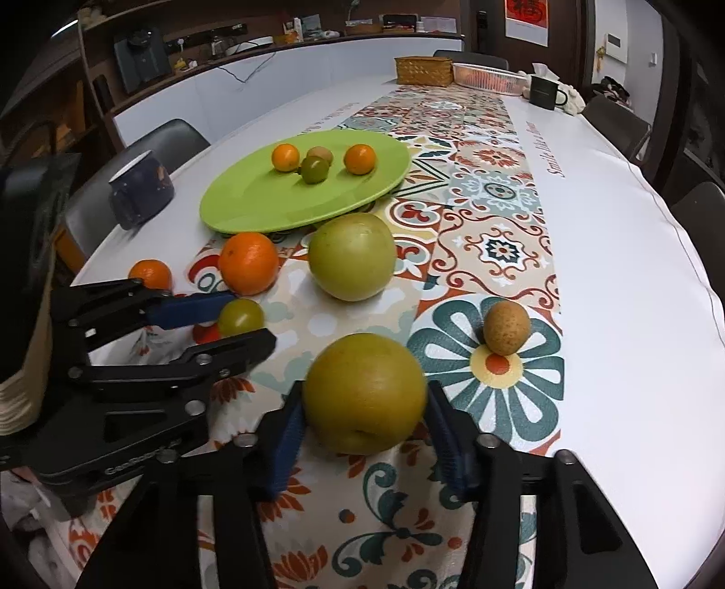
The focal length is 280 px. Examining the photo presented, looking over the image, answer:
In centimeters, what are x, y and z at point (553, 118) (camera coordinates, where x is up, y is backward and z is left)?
(48.3, -45.1, -46.5)

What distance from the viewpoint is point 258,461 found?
72 millimetres

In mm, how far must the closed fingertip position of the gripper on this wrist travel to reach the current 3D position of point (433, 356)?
39

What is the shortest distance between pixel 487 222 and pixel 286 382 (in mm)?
188

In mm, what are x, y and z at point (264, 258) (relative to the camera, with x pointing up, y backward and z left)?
(33, -161, 62)

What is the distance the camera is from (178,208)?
0.949 ft

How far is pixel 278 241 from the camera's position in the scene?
211mm

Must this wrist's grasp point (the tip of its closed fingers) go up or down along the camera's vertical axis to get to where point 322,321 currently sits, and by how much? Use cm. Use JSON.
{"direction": "up", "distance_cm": 3.1}

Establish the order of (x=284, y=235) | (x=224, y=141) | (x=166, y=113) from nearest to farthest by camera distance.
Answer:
1. (x=284, y=235)
2. (x=224, y=141)
3. (x=166, y=113)

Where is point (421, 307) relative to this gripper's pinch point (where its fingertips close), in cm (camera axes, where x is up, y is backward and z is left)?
(3.9, -3.2, -3.0)

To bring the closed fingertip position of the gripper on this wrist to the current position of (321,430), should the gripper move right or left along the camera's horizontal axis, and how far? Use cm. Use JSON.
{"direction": "left", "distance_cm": 1.8}

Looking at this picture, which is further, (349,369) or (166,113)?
(166,113)

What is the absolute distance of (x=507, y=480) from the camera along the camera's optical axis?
0.06 metres

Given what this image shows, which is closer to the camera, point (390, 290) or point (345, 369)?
point (345, 369)

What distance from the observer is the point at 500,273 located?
0.560 ft

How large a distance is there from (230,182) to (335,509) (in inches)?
12.62

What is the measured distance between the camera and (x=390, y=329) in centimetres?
15.4

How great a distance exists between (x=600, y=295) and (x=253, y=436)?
8.91 inches

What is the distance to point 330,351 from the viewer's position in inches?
4.13

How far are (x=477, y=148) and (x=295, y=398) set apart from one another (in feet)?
1.16

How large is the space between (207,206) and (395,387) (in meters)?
0.26

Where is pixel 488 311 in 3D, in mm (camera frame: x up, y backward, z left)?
(0, -139, -64)

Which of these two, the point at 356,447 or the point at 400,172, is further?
the point at 400,172

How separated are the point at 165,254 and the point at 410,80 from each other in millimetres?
837

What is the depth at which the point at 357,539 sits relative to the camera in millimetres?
93

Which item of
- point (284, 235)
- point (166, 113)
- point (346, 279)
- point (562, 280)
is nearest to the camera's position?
point (346, 279)

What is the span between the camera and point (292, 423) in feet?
0.30
